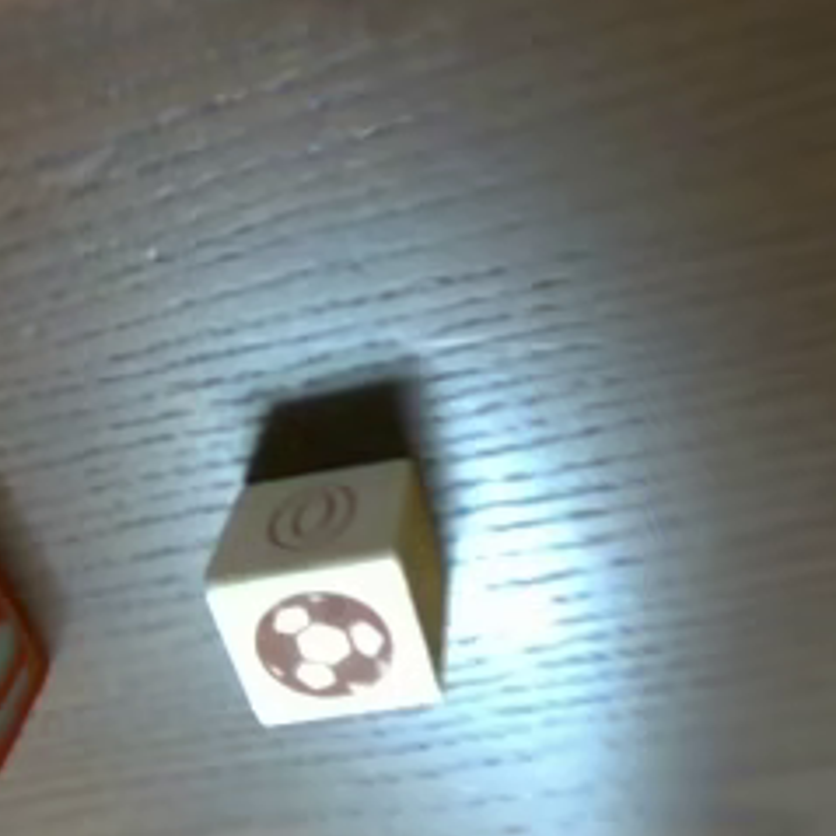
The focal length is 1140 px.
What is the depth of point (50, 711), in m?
0.22
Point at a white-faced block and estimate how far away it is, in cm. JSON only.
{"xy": [327, 578], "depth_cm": 16.8}
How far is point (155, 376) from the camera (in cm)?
18.2
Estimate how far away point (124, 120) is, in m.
0.16
